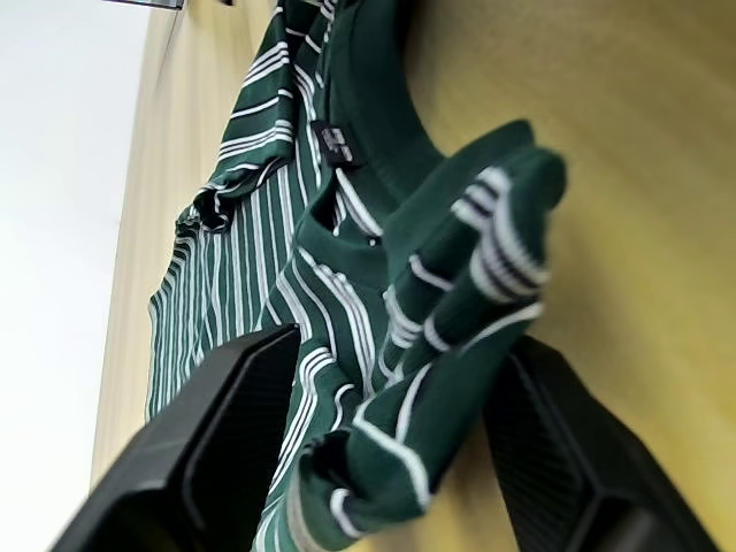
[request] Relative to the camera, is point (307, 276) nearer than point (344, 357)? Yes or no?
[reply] no
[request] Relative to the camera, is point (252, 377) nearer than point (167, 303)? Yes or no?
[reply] yes
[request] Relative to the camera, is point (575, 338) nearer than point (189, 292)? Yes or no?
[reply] yes
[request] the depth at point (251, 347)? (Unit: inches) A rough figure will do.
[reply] 3
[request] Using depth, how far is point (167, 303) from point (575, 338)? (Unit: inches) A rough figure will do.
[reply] 15
